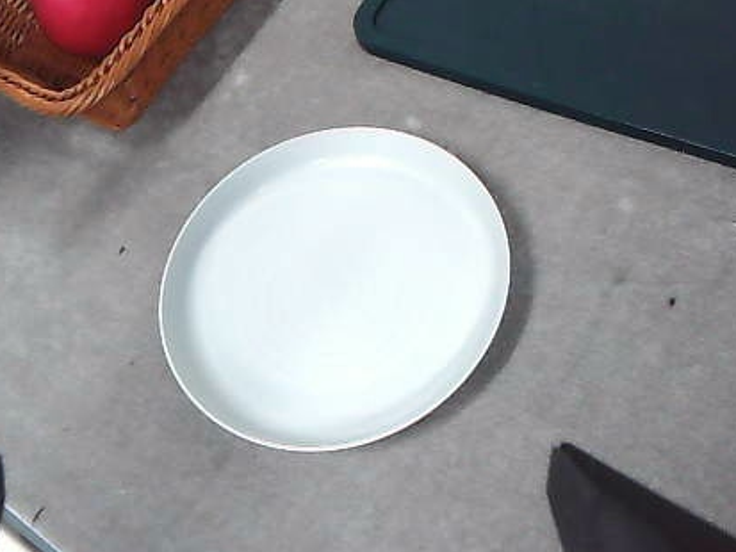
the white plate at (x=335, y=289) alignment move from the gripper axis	Right: 3.1 centimeters and down: 8.7 centimeters.
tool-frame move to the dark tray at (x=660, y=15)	Right: 20.7 centimeters, up: 4.7 centimeters and forward: 35.3 centimeters.
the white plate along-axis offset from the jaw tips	29.0 centimeters.
